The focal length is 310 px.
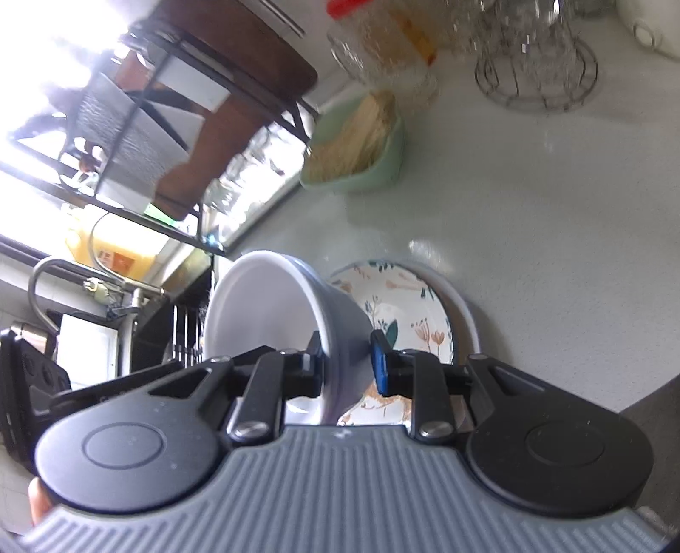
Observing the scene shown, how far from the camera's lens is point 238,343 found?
7.44 inches

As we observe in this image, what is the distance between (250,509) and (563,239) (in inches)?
11.61

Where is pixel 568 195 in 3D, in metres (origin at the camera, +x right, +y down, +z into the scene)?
(0.215, -0.063, 0.236)

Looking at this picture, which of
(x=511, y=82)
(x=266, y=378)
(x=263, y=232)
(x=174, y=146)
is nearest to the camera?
(x=266, y=378)

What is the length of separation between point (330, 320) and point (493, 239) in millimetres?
223

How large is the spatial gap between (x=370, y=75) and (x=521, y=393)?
1.293ft

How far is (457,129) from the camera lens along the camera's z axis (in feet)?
1.114

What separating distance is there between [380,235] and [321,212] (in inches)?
4.64

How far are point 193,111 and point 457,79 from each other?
0.371 metres

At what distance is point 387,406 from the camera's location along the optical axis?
0.266 m

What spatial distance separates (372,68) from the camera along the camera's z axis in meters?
0.342

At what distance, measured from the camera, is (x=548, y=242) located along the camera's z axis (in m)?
0.240

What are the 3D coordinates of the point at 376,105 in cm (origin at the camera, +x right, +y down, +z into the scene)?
(3.6, -16.8, 30.5)

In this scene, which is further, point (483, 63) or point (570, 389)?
point (483, 63)

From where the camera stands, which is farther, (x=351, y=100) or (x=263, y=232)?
(x=263, y=232)

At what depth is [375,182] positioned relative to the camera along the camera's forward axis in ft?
1.171

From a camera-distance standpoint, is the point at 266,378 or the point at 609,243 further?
the point at 609,243

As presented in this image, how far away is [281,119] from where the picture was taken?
38.5cm

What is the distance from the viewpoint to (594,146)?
0.224 metres

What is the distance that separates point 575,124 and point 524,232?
14.3cm

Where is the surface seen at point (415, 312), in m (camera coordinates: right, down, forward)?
(0.066, 0.046, 0.276)

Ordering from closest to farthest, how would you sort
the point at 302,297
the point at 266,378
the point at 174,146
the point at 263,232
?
the point at 266,378
the point at 302,297
the point at 174,146
the point at 263,232

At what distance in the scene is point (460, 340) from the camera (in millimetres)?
233
